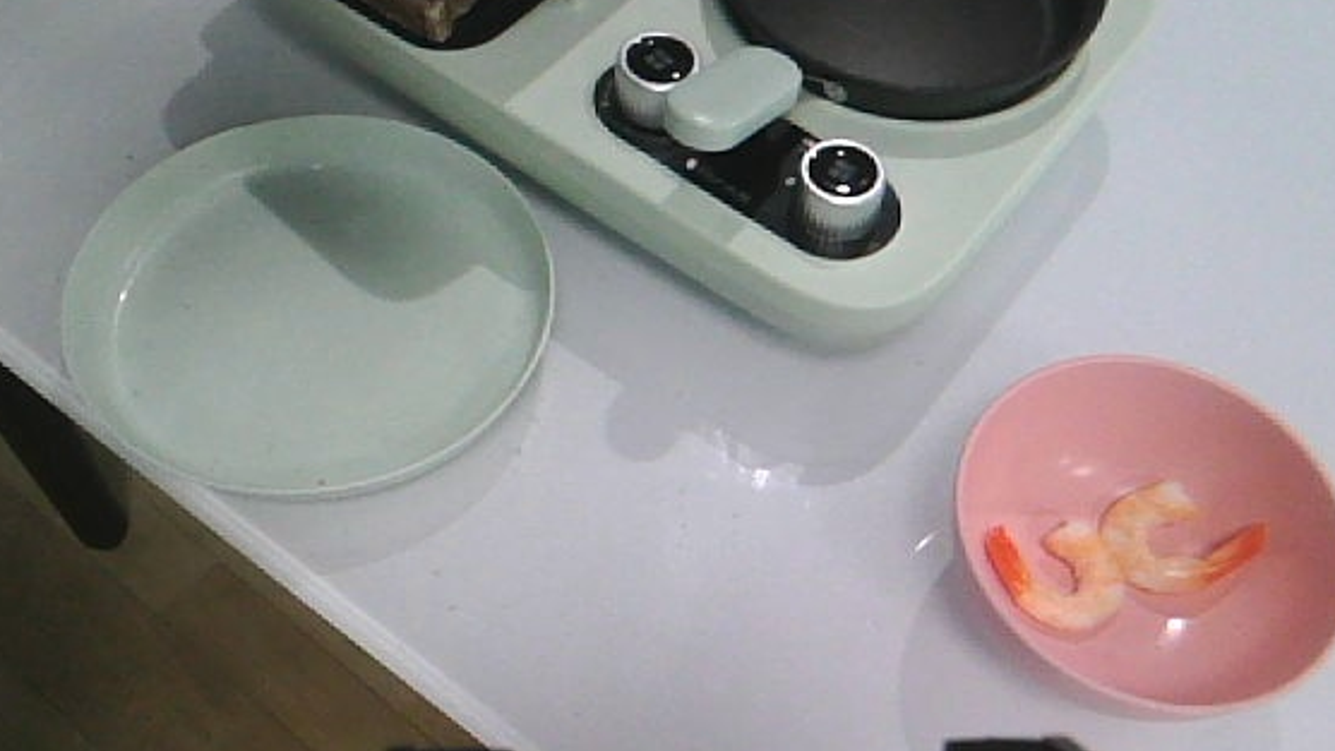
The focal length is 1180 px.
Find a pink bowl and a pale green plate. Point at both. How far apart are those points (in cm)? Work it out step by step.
Pink bowl: pixel (1088, 430), depth ≈ 43.8 cm
Pale green plate: pixel (310, 305), depth ≈ 47.4 cm
Offset across the image ≈ 30.4 cm
Depth offset = 47.4 − 43.8 = 3.6 cm
Total distance = √(offset across the image² + depth offset²) = √(30.4² + 3.6²) = 30.6 cm
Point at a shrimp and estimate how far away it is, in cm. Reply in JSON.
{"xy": [1079, 610], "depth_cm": 42.7}
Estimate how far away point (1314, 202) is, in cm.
54.8
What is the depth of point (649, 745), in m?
0.407
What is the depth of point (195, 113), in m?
0.527
